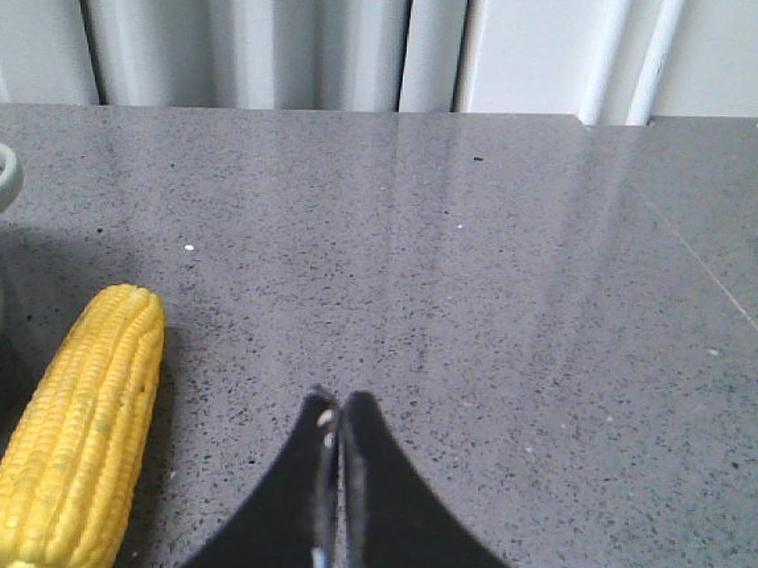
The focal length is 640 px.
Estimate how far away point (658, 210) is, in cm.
50.6
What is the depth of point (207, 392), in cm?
33.0
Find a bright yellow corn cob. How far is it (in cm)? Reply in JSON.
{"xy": [54, 510], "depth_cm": 22.2}
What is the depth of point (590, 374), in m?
0.35
